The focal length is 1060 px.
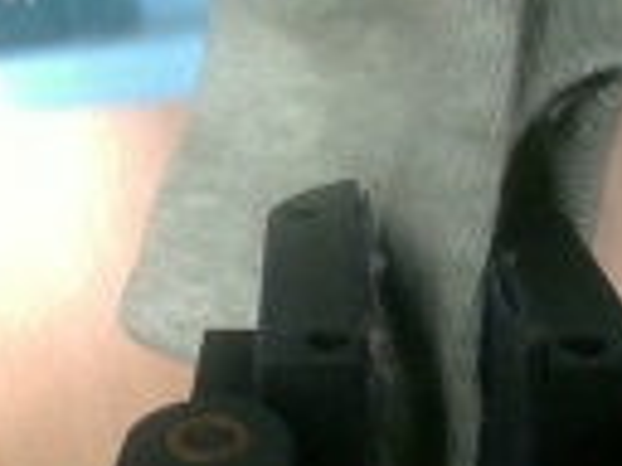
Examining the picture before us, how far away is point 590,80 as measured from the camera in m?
0.10

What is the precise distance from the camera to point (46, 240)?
0.27 meters

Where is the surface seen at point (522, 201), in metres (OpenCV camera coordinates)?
(0.022, -0.003, 0.111)

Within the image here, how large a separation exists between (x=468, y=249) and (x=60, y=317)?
200 millimetres

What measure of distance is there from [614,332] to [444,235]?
0.060ft

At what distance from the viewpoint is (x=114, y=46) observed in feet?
0.60

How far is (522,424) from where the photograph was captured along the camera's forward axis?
82 millimetres

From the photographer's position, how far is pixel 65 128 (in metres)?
0.27

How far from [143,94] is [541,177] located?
0.09m

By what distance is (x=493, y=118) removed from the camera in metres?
0.09

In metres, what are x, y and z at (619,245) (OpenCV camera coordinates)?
(0.081, 0.003, 0.277)

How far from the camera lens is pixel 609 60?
0.10 meters

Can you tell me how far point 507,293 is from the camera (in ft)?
0.29

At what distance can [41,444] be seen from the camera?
28.1 cm

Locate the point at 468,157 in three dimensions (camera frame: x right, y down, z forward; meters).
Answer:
(0.014, -0.006, 0.091)
